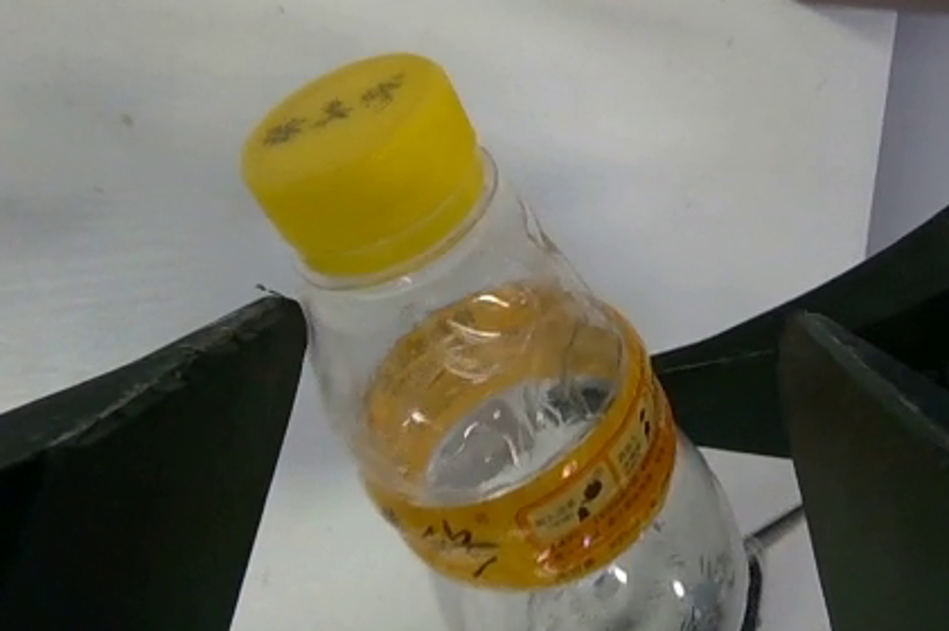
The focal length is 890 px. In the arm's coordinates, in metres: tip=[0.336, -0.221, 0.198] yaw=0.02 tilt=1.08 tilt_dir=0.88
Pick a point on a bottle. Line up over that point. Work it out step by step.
Bottle: pixel (494, 400)
Spot straight below the gripper: (532, 324)
Error right in the image ≈ -0.009 m
Error up in the image ≈ -0.012 m
Image right, in the arm's axes = (cos(yaw), sin(yaw)) = (cos(0.02), sin(0.02)) = (1.000, 0.020)
Image up, in the arm's axes = (-sin(yaw), cos(yaw)) = (-0.020, 1.000)
Move = error right × image right + error up × image up = -0.009 × (1.000, 0.020) + (-0.012) × (-0.020, 1.000) = (-0.009, -0.012) m
Goal = tip + move = (0.336, -0.221) + (-0.009, -0.012) = (0.327, -0.233) m
Length of the move = √((-0.009)² + (-0.012)²) = 0.015 m
Lined up before the move (within 0.02 m)? 0.015 < 0.02, so yes
